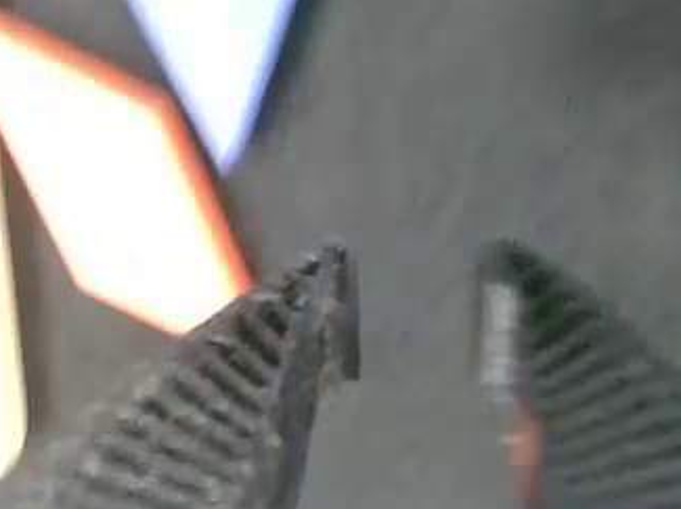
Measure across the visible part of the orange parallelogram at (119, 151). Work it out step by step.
Real size ~ 3.1 cm
Endpoints: (29, 198), (182, 120)
Apparent size = sqrt((182 - 29)**2 + (198 - 120)**2) = 172 px
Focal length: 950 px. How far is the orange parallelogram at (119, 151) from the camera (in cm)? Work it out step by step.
Depth = focal length * real size / apparent size = 950 * 3.1 / 172 = 17.1 cm
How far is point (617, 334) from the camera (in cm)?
10.8
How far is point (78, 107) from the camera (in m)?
0.157
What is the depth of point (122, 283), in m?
0.168
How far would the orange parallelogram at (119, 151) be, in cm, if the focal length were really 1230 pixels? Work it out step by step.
Depth = focal length * real size / apparent size = 1230 * 3.1 / 172 = 22.2 cm
